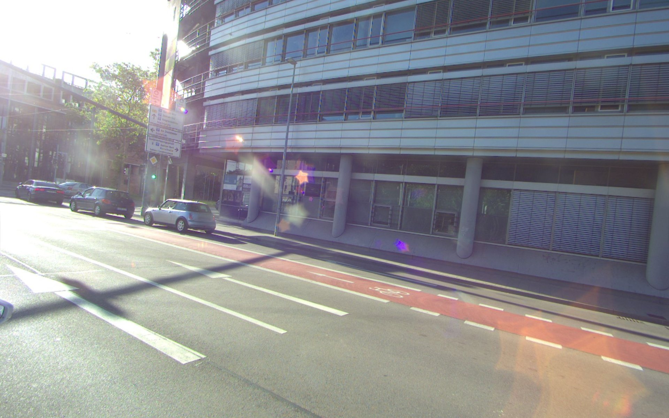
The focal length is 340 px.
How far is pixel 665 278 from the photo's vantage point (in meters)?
10.9

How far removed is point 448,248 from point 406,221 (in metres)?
2.33

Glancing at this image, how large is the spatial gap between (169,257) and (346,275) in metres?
4.68

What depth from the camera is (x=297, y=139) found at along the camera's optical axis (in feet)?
58.2

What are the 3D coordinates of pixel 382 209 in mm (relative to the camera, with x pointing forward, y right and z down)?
(16746, 2246, -397)

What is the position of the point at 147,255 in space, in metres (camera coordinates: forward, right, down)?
(8.63, -4.74, 0.89)

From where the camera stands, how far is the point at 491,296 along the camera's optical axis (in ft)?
31.1

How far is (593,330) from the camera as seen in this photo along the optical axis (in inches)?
276

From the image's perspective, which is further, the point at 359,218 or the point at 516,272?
the point at 359,218

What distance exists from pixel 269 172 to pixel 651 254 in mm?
17201

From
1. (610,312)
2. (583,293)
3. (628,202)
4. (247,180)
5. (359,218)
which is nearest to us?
(610,312)

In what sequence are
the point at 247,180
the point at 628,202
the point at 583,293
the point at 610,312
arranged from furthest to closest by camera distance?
the point at 247,180 → the point at 628,202 → the point at 583,293 → the point at 610,312

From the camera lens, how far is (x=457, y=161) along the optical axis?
14850mm

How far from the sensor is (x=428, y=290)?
8.95 m

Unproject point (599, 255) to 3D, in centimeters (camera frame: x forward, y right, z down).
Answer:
(1227, 942, 127)

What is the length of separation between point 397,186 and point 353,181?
93.7 inches

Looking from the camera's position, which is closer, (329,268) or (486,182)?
(329,268)

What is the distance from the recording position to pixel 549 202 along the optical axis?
1304 cm

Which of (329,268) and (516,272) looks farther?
(516,272)

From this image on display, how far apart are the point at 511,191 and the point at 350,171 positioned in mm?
7099

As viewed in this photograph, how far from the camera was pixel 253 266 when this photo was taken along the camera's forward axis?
9075 mm

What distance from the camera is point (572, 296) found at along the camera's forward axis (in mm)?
10383

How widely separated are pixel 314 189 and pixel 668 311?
18.9 meters
